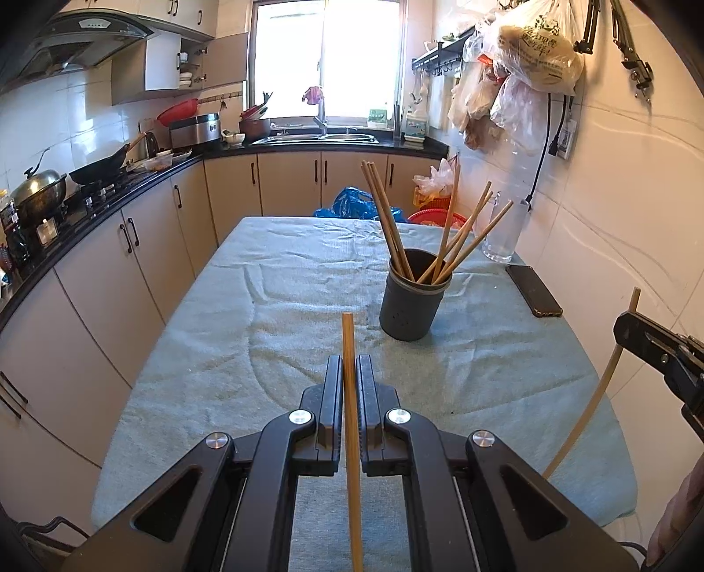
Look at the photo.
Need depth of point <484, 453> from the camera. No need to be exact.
58 millimetres.
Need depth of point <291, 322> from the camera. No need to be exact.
376 millimetres.
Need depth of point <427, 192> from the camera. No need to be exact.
1235 millimetres.
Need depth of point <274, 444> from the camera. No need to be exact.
67 millimetres.
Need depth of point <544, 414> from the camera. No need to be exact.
261 millimetres.
